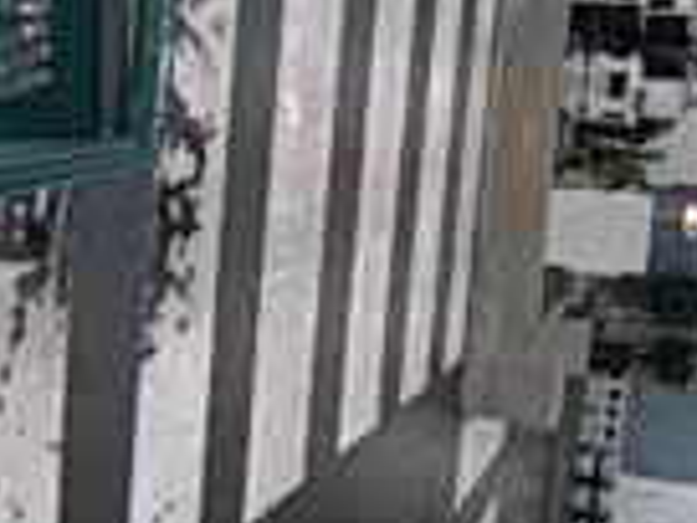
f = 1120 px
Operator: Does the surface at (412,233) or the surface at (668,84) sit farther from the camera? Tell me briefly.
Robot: The surface at (668,84) is deeper.
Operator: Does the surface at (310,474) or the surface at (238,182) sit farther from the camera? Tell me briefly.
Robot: The surface at (310,474) is deeper.
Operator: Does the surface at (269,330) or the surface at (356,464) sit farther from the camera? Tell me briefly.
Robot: The surface at (356,464) is deeper.
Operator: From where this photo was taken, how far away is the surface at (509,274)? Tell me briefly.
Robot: Close to 716 cm.
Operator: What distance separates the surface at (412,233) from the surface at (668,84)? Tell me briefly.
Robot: I get 554 cm.
